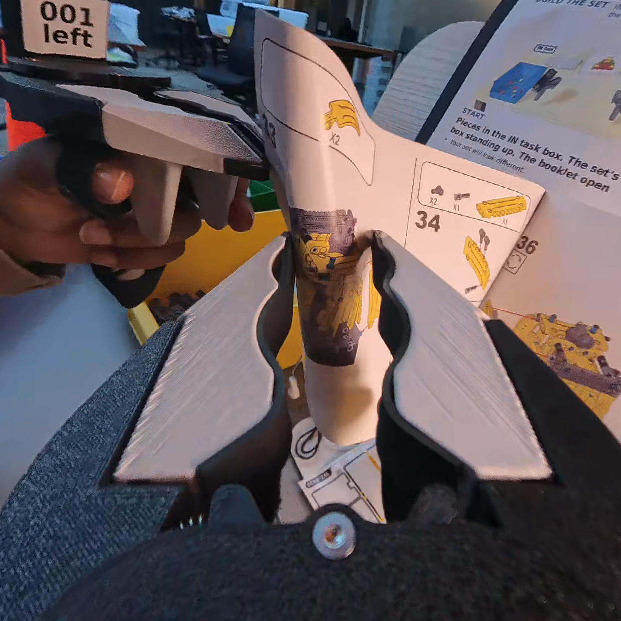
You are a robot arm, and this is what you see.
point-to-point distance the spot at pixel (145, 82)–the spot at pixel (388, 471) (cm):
21
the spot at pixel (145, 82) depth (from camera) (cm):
20
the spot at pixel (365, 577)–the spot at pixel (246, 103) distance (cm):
443
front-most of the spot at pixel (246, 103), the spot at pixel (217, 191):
spot at pixel (217, 191)
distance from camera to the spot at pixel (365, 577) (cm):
5
